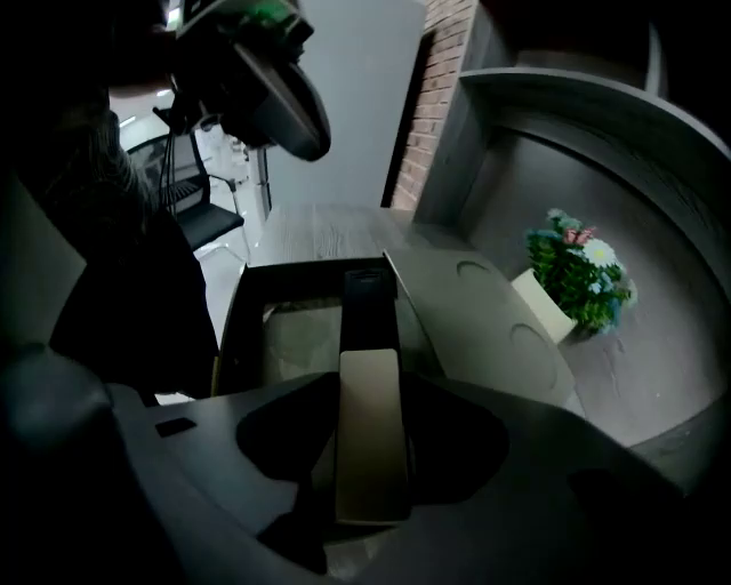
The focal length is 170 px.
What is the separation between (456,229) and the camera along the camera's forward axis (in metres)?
0.433

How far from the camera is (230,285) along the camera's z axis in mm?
1074

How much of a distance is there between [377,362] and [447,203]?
0.430m

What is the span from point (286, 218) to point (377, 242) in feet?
0.638

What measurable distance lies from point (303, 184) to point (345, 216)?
1.408ft

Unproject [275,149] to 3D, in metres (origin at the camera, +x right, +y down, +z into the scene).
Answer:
(-0.340, -0.520, 0.477)

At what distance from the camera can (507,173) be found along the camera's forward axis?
25.9 centimetres

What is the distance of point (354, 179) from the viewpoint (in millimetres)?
658

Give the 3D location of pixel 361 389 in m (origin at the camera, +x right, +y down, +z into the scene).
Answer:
(-0.005, 0.058, 0.095)

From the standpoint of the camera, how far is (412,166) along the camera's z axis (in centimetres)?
59.6

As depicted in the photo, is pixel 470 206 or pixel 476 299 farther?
pixel 470 206

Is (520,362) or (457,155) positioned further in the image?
(457,155)

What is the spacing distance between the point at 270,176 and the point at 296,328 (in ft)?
2.253

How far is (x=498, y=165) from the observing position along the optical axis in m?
0.273

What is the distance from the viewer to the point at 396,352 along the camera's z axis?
4.14 inches

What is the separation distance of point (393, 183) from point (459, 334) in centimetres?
84.4

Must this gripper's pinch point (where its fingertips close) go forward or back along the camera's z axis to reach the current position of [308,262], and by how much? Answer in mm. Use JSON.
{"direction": "forward", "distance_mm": 79}

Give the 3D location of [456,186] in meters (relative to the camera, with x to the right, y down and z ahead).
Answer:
(0.208, -0.251, 0.351)

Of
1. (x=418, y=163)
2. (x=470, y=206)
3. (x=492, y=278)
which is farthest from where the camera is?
(x=418, y=163)

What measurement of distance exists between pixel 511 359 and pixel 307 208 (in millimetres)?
440

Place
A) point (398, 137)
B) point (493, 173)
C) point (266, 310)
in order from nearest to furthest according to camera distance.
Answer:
point (266, 310)
point (493, 173)
point (398, 137)

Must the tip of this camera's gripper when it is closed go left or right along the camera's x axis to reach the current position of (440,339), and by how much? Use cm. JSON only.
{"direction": "right", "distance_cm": 6.6}

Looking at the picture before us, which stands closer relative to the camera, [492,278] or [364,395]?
[364,395]

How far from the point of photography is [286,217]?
1.047 ft

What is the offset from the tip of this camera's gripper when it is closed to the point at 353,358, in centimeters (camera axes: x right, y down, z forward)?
(-0.3, -1.1, -0.3)

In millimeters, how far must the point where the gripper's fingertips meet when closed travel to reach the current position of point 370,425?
34

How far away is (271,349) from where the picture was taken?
150mm
